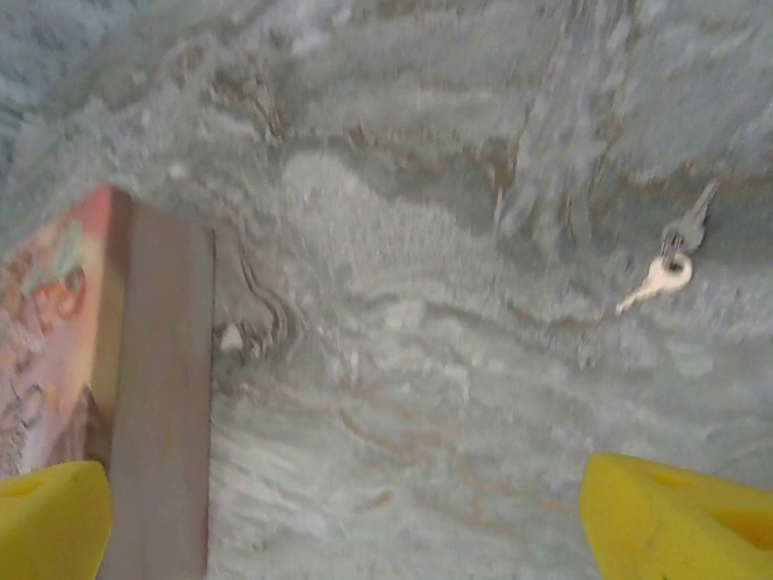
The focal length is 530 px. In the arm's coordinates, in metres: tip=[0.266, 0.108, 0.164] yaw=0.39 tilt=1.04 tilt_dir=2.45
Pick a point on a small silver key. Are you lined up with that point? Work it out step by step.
Small silver key: at (658, 279)
Where the gripper would land if lowered vertically: (588, 495)
Error right in the image ≈ 0.040 m
Error up in the image ≈ 0.076 m
Image right, in the arm's axes = (cos(yaw), sin(yaw)) = (cos(0.39), sin(0.39)) = (0.925, 0.380)
Image up, in the arm's axes = (-sin(yaw), cos(yaw)) = (-0.380, 0.925)
Move = error right · image right + error up · image up = 0.040 · (0.925, 0.380) + 0.076 · (-0.380, 0.925) = (0.008, 0.086) m
Goal = tip + move = (0.266, 0.108) + (0.008, 0.086) = (0.274, 0.194) m
Length of the move = √(0.008² + 0.086²) = 0.086 m
Lined up (within 0.02 m)? 0.086 ≥ 0.02, so no
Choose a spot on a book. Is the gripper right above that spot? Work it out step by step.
Book: at (38, 323)
Where the gripper would land if lowered vertically: (588, 495)
Error right in the image ≈ -0.297 m
Error up in the image ≈ 0.109 m
Image right, in the arm's axes = (cos(yaw), sin(yaw)) = (cos(0.39), sin(0.39)) = (0.925, 0.380)
Image up, in the arm's axes = (-sin(yaw), cos(yaw)) = (-0.380, 0.925)
Move = error right · image right + error up · image up = -0.297 · (0.925, 0.380) + 0.109 · (-0.380, 0.925) = (-0.316, -0.012) m
Goal = tip + move = (0.266, 0.108) + (-0.316, -0.012) = (-0.050, 0.096) m
Length of the move = √((-0.316)² + (-0.012)²) = 0.316 m
Lined up (within 0.02 m)? 0.316 ≥ 0.02, so no
